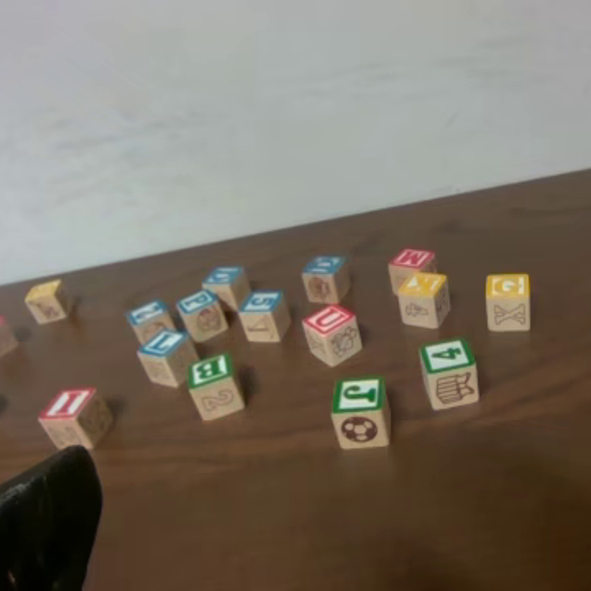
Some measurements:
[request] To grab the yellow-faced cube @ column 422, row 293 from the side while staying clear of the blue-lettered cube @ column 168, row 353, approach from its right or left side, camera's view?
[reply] right
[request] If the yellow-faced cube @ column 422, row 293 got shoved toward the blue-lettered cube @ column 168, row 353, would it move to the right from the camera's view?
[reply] no
